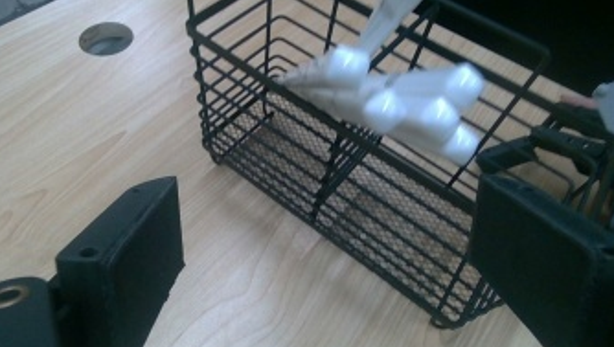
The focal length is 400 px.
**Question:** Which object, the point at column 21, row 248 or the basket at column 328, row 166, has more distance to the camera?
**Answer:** The point at column 21, row 248

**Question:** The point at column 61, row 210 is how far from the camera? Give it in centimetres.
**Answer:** 26.9cm

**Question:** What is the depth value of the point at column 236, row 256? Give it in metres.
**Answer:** 0.266m

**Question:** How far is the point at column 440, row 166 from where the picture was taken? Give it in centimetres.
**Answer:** 33.0cm

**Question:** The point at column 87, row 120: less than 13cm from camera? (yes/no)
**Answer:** No

